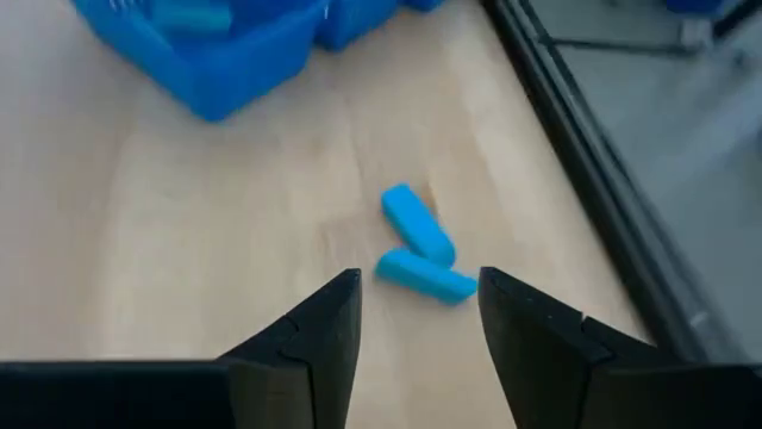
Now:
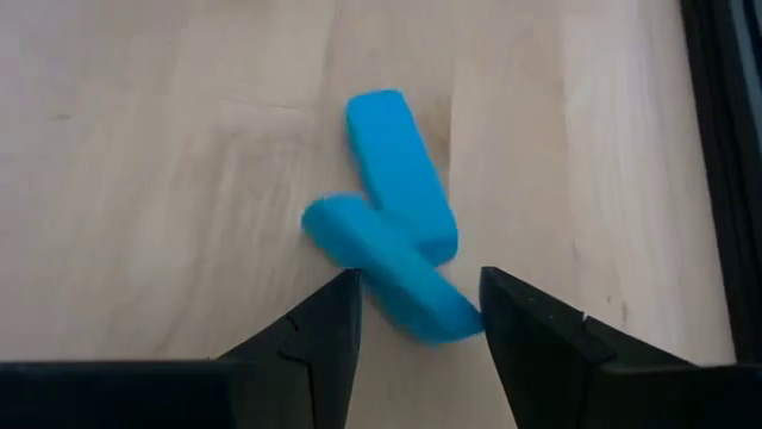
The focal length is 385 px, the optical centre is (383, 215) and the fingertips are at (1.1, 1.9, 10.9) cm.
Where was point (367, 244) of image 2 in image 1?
[412, 271]
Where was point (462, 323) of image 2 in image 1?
[473, 287]
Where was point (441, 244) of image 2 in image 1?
[449, 254]
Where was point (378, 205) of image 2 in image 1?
[415, 246]
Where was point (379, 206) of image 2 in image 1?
[416, 246]
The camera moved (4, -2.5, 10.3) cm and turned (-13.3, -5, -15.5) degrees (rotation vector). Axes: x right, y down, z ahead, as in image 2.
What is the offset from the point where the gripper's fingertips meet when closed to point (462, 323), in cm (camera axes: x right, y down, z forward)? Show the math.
Match in image 1: (473, 287)
Lens distortion: small
Corrected for the turn = (473, 287) rotated by (13.3, 5, 15.5) degrees = (496, 224)
Parallax in y = 224 - 323 = -99 px
Pixels from centre = 224 - 215 = 9 px
Depth = (focal length · move down - pixels from centre · move ahead) / parallax = (385 · (-2.5) - 9 · 10.3) / (-99) = (-962.5 - 92.7) / (-99) = -1055.2 / (-99) = 10.7 cm
Right of the camera = (x - centre x) · depth / focal length = (462 - 383) · 10.7 / 385 = 2.2 cm
Down from the camera = (y - centre y) · depth / focal length = (323 - 215) · 10.7 / 385 = 3.0 cm
Offset = (right, down, depth) - fingertips = (2.2, 3.0, 10.7) - (1.1, 1.9, 10.9) = (1.1, 1.1, -0.2) cm
Between the fingers? yes
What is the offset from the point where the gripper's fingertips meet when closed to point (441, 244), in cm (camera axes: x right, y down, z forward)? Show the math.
Match in image 1: (449, 254)
Lens distortion: small
Corrected for the turn = (449, 254) rotated by (13.3, 5, 15.5) degrees = (483, 186)
Parallax in y = 186 - 244 = -58 px
Pixels from centre = 186 - 215 = -29 px
Depth = (focal length · move down - pixels from centre · move ahead) / parallax = (385 · (-2.5) - (-29) · 10.3) / (-58) = (-962.5 - (-298.7)) / (-58) = -663.8 / (-58) = 11.4 cm
Right of the camera = (x - centre x) · depth / focal length = (441 - 383) · 11.4 / 385 = 1.7 cm
Down from the camera = (y - centre y) · depth / focal length = (244 - 215) · 11.4 / 385 = 0.9 cm
Offset = (right, down, depth) - fingertips = (1.7, 0.9, 11.4) - (1.1, 1.9, 10.9) = (0.6, -1.0, 0.5) cm
Between the fingers? maybe
